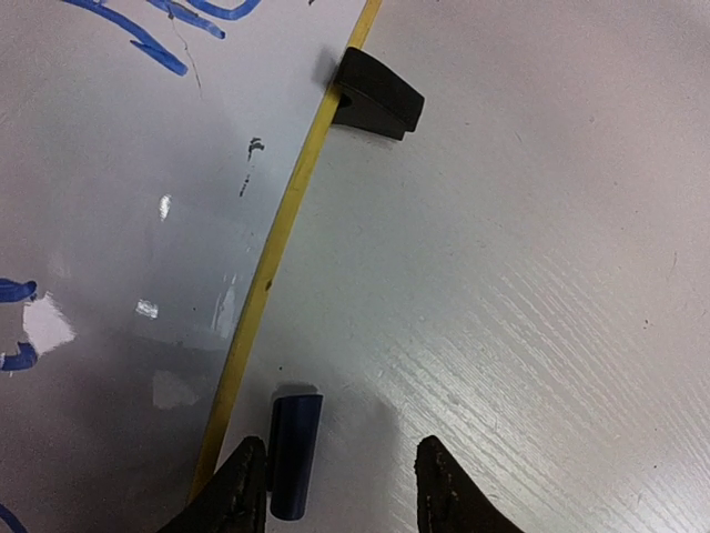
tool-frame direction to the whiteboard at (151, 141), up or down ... Up.
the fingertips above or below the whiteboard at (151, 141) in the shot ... Below.
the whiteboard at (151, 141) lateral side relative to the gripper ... Left.
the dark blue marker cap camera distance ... 106 millimetres.
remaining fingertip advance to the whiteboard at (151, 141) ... 10 millimetres.
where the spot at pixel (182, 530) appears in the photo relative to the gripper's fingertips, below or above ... Below.
